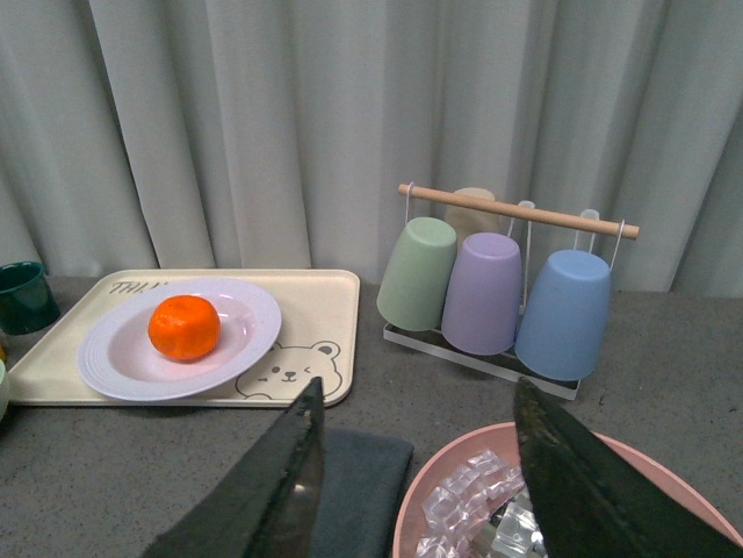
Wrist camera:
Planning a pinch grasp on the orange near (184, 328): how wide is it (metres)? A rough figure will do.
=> Approximately 0.08 metres
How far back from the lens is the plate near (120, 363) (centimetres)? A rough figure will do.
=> Approximately 51 centimetres
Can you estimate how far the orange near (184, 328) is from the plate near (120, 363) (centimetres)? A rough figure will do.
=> Approximately 9 centimetres
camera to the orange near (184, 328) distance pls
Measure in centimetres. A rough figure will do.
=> Approximately 51 centimetres
